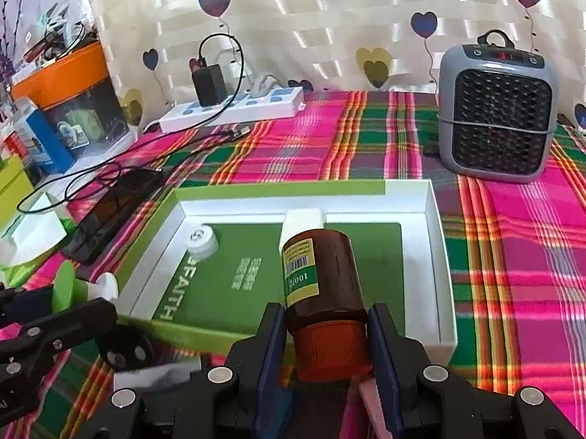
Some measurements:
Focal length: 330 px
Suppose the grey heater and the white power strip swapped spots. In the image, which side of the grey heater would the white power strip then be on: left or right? right
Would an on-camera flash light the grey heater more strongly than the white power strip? yes
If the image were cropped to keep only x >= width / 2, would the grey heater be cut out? no
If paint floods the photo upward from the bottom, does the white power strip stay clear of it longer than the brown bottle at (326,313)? yes
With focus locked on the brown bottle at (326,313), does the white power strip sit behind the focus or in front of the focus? behind the focus
